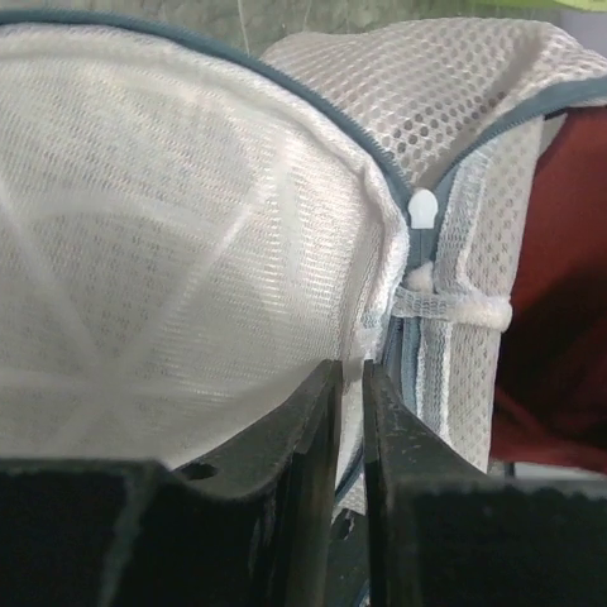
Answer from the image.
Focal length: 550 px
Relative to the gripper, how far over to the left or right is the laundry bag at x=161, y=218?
4.5 cm left

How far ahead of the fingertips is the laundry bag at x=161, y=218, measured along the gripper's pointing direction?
1.7 cm

